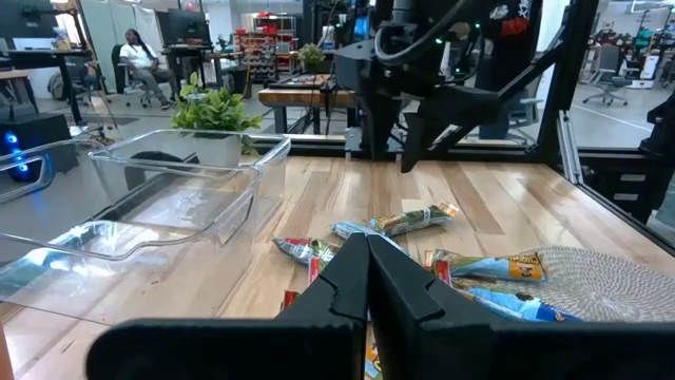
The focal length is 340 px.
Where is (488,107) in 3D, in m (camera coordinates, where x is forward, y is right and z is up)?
(0.293, 0.128, 0.074)

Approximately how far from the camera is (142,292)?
348 mm

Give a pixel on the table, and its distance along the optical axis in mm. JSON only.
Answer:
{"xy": [340, 198], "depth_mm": 562}

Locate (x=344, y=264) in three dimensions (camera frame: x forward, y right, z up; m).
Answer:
(0.080, 0.001, -0.017)

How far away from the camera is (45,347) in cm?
28.5

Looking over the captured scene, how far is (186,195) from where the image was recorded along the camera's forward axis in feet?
1.648

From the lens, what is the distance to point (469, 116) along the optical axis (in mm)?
290

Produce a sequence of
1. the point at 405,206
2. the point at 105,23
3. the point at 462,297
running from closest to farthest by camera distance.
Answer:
1. the point at 462,297
2. the point at 405,206
3. the point at 105,23

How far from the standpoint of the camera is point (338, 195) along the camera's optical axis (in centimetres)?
57.1

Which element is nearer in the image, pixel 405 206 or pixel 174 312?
pixel 174 312

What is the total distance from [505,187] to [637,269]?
10.05 inches

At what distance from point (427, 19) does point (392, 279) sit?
0.950 feet

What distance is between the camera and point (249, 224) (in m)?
0.454

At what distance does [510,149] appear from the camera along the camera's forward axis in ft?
2.488

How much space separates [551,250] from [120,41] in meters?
5.058

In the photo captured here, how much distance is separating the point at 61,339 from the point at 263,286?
17.6 cm

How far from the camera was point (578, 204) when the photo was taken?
0.543 meters

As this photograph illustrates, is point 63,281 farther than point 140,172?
No
